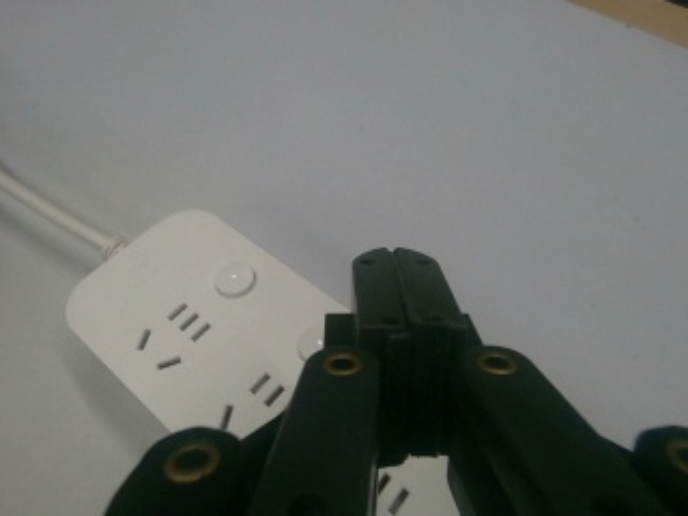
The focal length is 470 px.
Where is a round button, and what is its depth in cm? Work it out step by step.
Pixel: (235, 280)
Endpoints: (220, 294), (249, 265)
Apparent size = √((249 − 220)² + (294 − 265)²) = 41 px
True size ≈ 1.5 cm
Depth = focal length × true size / apparent size = 470 × 1.5 / 41 = 17.2 cm
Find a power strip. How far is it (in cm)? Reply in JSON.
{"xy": [177, 323], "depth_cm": 16.3}
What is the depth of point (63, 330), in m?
0.197
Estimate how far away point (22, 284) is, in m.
0.211
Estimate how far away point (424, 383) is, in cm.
7.7
